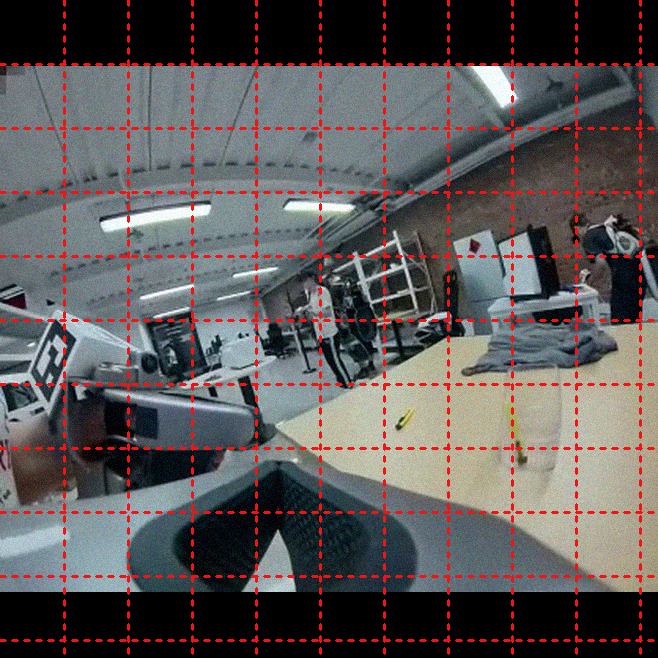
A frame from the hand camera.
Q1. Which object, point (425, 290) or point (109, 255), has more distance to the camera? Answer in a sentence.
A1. Point (425, 290), it's more distant.

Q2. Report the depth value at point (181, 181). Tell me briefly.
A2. 2.02m from the camera.

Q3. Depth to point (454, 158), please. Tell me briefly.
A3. 3.44m or so.

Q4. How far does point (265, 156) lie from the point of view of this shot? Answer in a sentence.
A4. The depth is 2.42m.

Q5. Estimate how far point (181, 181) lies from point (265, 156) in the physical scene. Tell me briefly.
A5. ~0.99m

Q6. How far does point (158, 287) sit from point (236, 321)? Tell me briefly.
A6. Roughly 1.89m in a straight line.

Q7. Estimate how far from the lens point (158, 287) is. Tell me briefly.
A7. 4.28m.

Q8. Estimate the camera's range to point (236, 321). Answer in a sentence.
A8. I'd say 5.09m.

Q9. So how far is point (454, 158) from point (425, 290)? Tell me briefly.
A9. Roughly 2.31m in a straight line.

